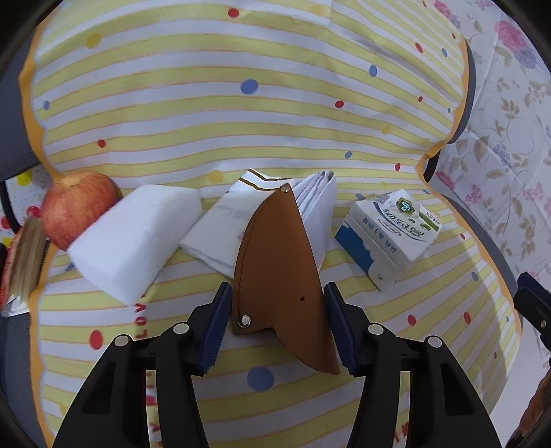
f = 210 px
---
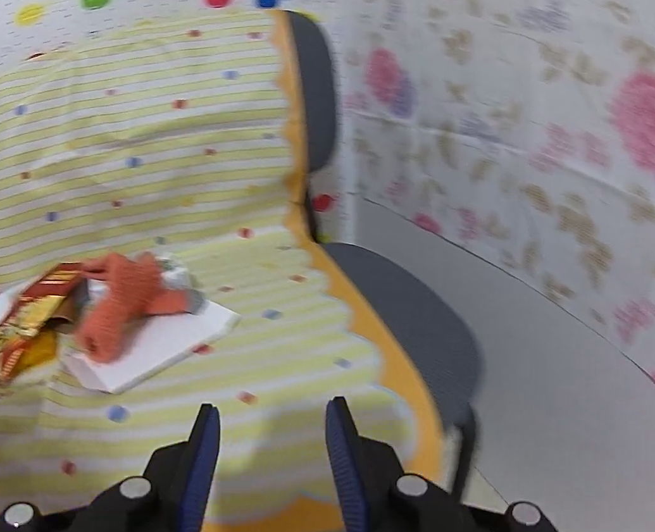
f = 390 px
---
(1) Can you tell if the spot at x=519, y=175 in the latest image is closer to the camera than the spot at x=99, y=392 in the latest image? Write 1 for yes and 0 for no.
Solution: 0
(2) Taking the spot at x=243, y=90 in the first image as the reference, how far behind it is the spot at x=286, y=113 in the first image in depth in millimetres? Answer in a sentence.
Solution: The difference in camera distance, the spot at x=286, y=113 in the first image minus the spot at x=243, y=90 in the first image, is 33 mm.
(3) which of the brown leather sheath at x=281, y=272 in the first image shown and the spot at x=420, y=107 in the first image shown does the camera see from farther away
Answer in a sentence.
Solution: Of the two, the brown leather sheath at x=281, y=272 in the first image shown and the spot at x=420, y=107 in the first image shown, the farther is the spot at x=420, y=107 in the first image shown.
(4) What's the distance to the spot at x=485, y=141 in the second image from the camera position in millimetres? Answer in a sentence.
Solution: From where the picture was taken, the spot at x=485, y=141 in the second image is about 522 mm away.
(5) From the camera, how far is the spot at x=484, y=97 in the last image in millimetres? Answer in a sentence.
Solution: The picture puts the spot at x=484, y=97 in the last image at a depth of 495 mm.
